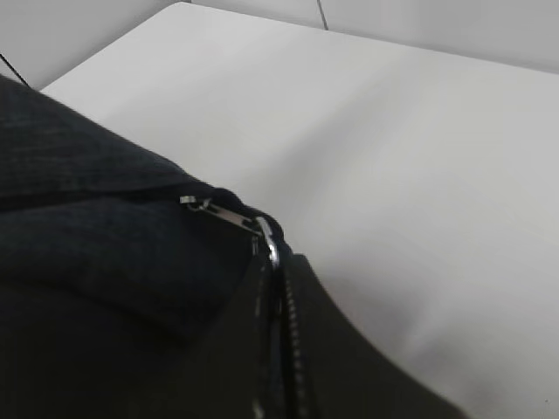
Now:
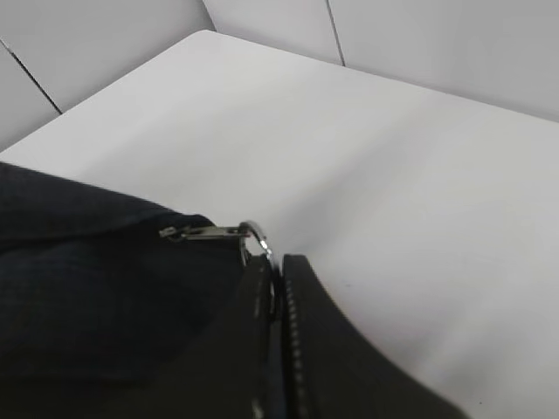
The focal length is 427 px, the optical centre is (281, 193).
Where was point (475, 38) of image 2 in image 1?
out of view
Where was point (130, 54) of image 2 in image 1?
[106, 28]
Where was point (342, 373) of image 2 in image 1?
on the gripper
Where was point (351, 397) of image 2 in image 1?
on the gripper
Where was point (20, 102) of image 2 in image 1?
out of view
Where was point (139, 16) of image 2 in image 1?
out of view
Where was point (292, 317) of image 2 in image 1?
on the gripper
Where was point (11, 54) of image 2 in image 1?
out of view
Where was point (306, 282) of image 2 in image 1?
on the gripper
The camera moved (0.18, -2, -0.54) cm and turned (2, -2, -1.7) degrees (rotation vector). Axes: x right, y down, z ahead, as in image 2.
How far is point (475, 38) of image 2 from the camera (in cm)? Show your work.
Match in image 1: out of view, so can't triangulate
Estimated depth ~ 34.6 cm
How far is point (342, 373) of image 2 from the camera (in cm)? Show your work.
Match in image 1: it moves with the camera, so can't triangulate
Estimated depth ~ 6.7 cm
